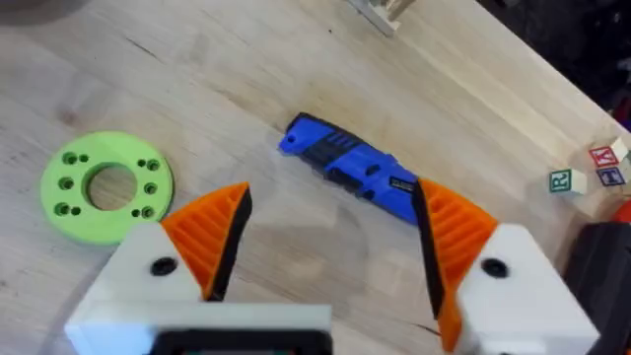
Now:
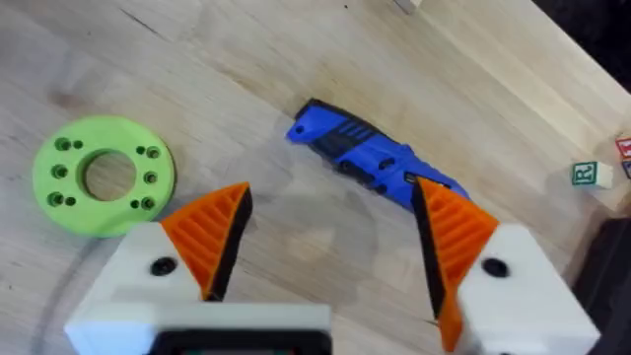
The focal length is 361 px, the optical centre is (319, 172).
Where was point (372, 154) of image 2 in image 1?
[359, 161]
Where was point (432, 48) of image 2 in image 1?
[411, 67]
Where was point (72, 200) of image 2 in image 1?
[77, 210]
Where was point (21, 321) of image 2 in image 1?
[25, 327]
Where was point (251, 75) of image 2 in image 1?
[244, 94]
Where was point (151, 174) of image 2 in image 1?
[151, 185]
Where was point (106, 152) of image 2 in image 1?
[110, 165]
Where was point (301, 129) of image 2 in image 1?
[292, 139]
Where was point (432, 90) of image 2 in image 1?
[413, 105]
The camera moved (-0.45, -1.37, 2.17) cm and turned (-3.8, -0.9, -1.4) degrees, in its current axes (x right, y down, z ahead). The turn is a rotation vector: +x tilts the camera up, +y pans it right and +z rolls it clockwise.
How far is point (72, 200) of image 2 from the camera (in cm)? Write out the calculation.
Match in image 1: (77, 210)
Lens distortion: small
Corrected for the turn = (77, 210) rotated by (3.8, 0.9, 1.4) degrees = (86, 180)
Shift in y = 180 - 200 = -20 px
Pixels from centre = 180 - 172 = 8 px
Depth = (focal length * move down - pixels from centre * move ahead) / shift = (361 * (-1.37) - 8 * 2.17) / (-20) = (-494.57 - 17.36) / (-20) = -511.93 / (-20) = 25.6 cm
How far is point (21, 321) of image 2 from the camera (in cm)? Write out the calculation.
Match in image 1: (25, 327)
Lens distortion: small
Corrected for the turn = (25, 327) rotated by (3.8, 0.9, 1.4) degrees = (38, 291)
Shift in y = 291 - 321 = -30 px
Pixels from centre = 291 - 172 = 119 px
Depth = (focal length * move down - pixels from centre * move ahead) / shift = (361 * (-1.37) - 119 * 2.17) / (-30) = (-494.57 - 258.23) / (-30) = -752.8 / (-30) = 25.1 cm
